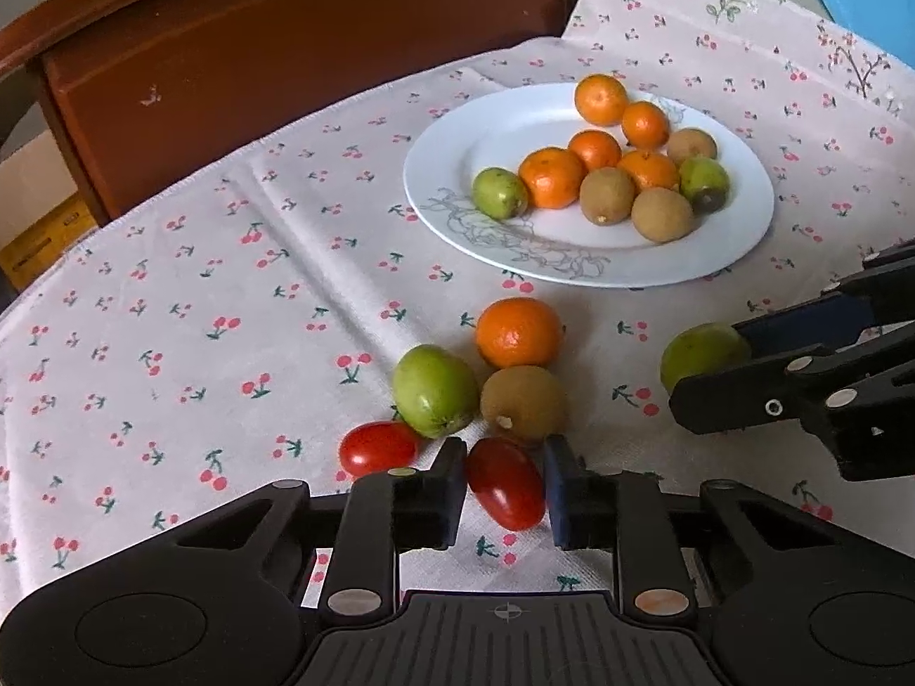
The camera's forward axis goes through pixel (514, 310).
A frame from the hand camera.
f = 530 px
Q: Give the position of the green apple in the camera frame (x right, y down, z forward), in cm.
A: (-2.4, 2.3, 17.1)
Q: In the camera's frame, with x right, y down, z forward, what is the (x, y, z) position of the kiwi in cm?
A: (0.4, 2.6, 16.9)
